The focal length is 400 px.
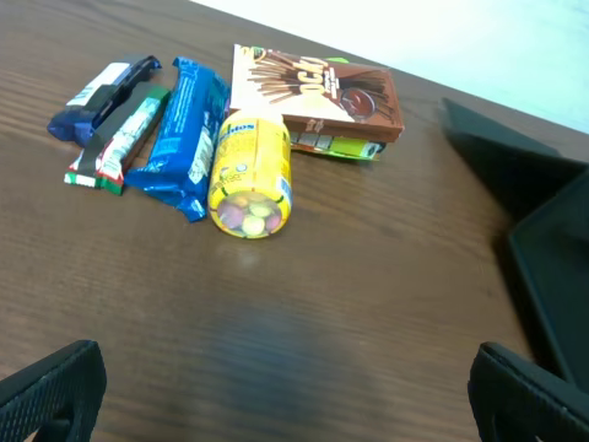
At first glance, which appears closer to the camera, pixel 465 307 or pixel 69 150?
pixel 69 150

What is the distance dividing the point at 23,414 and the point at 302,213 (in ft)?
0.881

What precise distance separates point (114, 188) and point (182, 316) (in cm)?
10.6

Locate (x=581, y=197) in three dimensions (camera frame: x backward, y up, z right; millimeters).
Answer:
(-330, 20, 235)

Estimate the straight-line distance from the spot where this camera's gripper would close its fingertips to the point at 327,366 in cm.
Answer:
16.1

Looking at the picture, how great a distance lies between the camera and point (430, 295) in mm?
312

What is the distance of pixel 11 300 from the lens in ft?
0.693

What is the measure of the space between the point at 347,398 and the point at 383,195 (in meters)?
0.198

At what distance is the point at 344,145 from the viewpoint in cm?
35.6

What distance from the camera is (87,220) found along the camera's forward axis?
259 millimetres

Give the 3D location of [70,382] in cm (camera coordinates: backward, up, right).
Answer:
(-8.1, -3.4, -4.7)

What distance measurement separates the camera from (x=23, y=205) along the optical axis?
0.251 m

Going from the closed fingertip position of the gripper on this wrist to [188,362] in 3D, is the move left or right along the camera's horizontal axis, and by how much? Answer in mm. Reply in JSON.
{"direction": "left", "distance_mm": 56}

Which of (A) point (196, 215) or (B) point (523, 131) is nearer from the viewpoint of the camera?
(A) point (196, 215)

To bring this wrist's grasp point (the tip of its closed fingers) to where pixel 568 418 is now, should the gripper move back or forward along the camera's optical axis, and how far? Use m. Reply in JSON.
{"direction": "back", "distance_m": 0.031}

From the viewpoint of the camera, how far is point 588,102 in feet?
2.128

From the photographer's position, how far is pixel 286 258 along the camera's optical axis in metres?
0.291

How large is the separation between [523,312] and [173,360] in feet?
0.918

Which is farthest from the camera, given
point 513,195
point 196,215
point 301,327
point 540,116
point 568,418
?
point 540,116

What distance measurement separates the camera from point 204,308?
244 mm

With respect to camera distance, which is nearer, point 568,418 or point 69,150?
point 568,418

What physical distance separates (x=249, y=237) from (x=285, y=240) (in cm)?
3.0

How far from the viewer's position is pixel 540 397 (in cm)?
7.1

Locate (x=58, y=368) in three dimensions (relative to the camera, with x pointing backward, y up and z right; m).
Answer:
(-0.077, -0.029, -0.047)

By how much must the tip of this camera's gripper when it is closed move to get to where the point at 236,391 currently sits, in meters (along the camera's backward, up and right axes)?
(-0.122, -0.060, -0.029)

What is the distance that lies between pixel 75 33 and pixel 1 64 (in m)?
0.091

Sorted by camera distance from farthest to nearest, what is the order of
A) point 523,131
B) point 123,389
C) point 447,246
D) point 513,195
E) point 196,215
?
point 523,131
point 513,195
point 447,246
point 196,215
point 123,389
